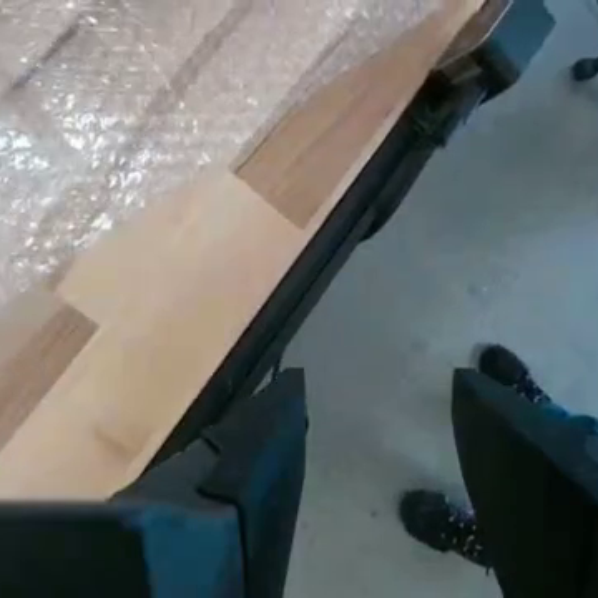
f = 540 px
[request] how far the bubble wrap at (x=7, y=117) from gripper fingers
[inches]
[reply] approx. 8.1 in
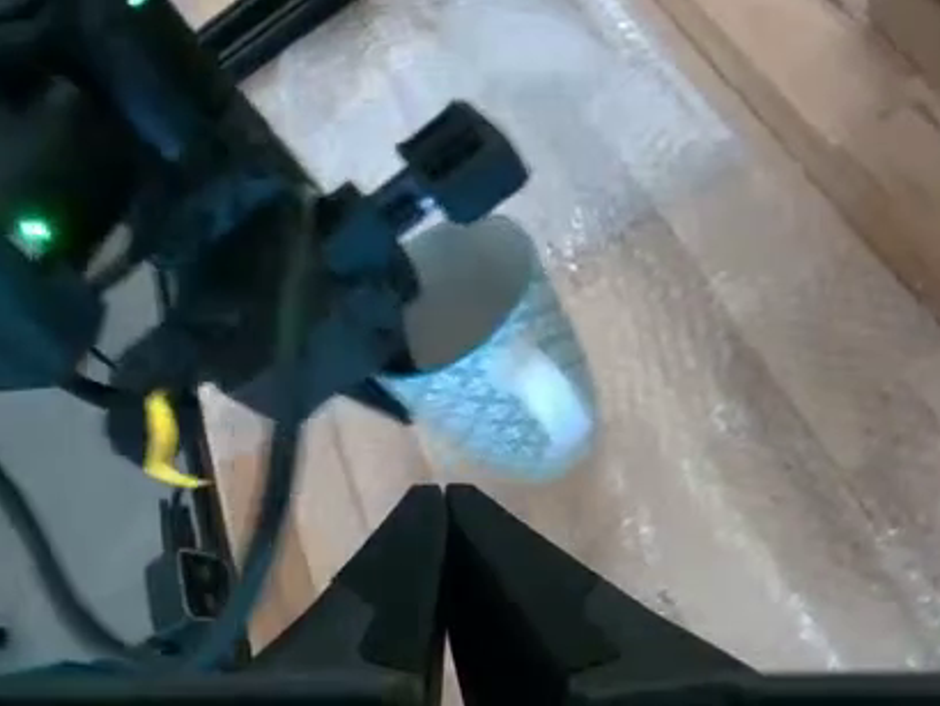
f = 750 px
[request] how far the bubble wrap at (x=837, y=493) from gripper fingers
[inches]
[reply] approx. 11.4 in
